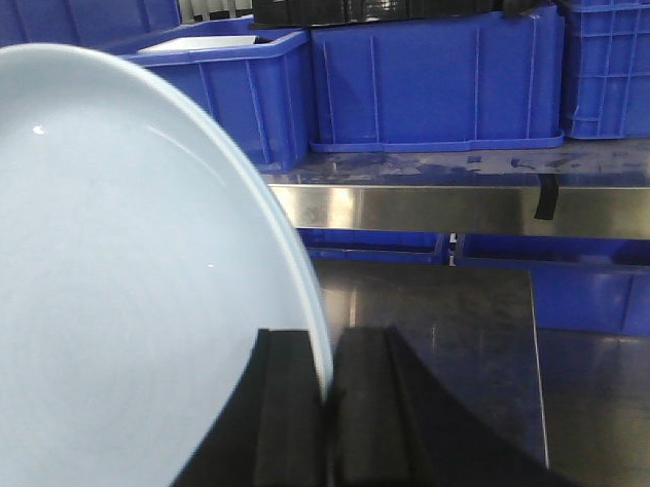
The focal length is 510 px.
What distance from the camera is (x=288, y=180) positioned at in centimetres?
64.4

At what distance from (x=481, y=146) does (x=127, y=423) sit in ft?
2.053

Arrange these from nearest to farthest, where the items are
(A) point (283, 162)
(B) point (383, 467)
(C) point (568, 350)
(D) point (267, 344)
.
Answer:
(B) point (383, 467) < (D) point (267, 344) < (A) point (283, 162) < (C) point (568, 350)

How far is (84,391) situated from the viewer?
0.170 meters

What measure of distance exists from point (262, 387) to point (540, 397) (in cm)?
38.7

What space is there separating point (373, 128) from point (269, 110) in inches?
6.44

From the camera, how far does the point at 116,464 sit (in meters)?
0.160

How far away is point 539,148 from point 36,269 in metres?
0.646

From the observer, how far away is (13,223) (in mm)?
168

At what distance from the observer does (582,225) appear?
544mm

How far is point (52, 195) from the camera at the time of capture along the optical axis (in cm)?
16.4

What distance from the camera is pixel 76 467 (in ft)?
0.549

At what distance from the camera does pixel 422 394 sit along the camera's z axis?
9.0 centimetres

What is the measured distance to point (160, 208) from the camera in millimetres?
155

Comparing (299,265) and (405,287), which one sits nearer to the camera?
(299,265)

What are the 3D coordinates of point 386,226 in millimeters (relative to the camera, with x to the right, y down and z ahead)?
(73, -20, 609)

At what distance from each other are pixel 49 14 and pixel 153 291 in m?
0.787

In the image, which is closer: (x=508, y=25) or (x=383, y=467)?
(x=383, y=467)

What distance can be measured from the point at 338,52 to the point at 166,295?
618 mm

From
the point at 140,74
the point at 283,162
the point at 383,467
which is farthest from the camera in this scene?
the point at 283,162

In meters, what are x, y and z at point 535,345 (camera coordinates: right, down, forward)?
(0.192, 0.094, 0.473)

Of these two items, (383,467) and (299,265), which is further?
(299,265)

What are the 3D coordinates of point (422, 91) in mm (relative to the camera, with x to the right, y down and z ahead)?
(134, -210, 699)
